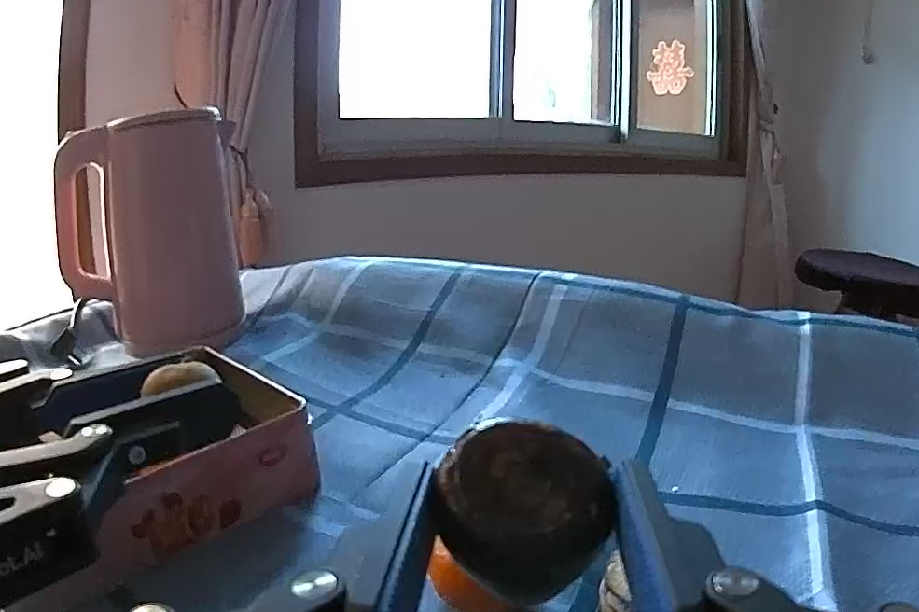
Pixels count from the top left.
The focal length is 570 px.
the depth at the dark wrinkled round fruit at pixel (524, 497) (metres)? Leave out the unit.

0.108

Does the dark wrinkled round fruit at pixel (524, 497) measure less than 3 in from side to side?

yes

